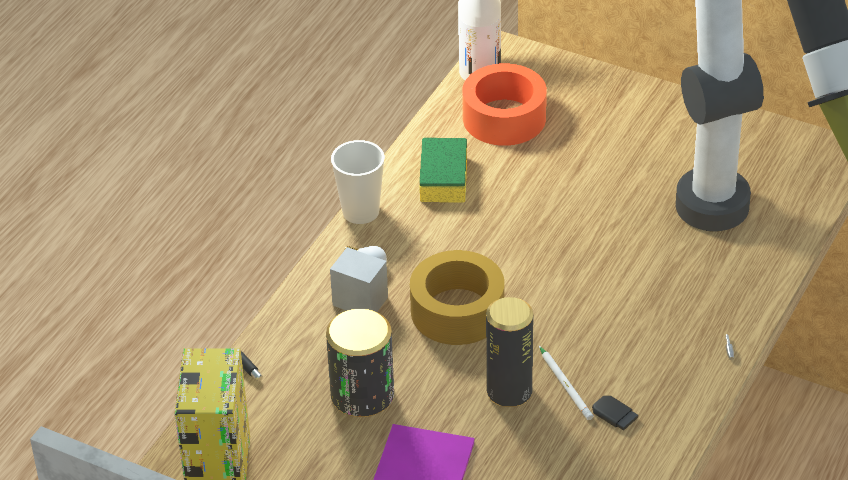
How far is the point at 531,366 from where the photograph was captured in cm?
266.5

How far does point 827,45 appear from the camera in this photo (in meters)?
2.434

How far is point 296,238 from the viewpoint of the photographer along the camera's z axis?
3793 millimetres

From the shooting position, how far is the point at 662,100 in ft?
10.122

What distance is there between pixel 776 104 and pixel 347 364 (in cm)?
88.8

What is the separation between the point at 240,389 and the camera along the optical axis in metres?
2.568

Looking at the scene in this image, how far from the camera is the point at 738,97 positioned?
2767 mm

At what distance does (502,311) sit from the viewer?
2.617 metres

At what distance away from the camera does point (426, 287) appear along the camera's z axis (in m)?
2.793

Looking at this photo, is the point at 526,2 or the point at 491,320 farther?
the point at 526,2

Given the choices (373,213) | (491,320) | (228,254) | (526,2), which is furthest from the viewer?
(228,254)

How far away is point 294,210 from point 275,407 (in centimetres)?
116.7

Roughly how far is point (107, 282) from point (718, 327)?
50.41 inches

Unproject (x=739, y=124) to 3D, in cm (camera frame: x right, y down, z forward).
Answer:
(38.1, -14.0, 281.7)

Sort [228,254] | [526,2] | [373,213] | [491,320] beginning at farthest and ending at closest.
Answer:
[228,254] → [526,2] → [373,213] → [491,320]

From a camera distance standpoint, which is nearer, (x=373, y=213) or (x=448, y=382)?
(x=448, y=382)

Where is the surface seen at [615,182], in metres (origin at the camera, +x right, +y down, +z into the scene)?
(0.244, -0.073, 2.970)

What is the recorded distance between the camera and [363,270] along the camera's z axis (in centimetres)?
277.5

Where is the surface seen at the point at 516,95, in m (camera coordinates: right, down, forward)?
(0.122, -0.191, 3.084)

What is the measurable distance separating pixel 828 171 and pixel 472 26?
1.633 ft

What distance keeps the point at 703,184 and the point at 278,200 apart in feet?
3.766

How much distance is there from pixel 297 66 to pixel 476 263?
1.388 m
